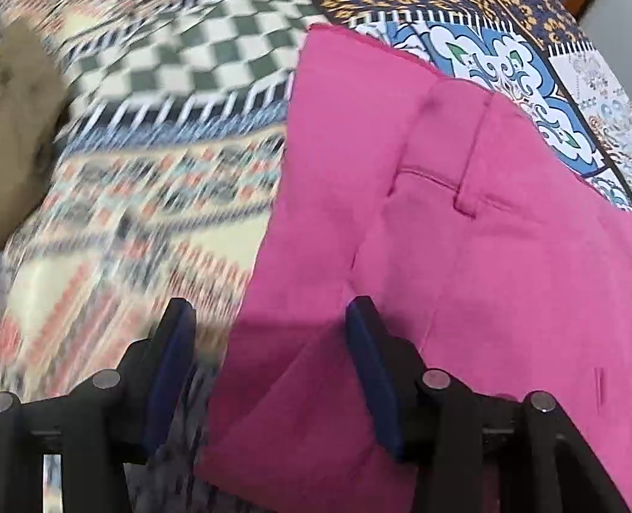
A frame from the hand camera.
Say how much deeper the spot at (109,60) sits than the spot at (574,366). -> 6.5 cm
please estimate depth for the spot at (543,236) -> 12.9 cm
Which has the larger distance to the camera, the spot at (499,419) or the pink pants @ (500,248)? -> the pink pants @ (500,248)
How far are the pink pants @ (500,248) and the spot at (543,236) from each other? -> 2.3 cm
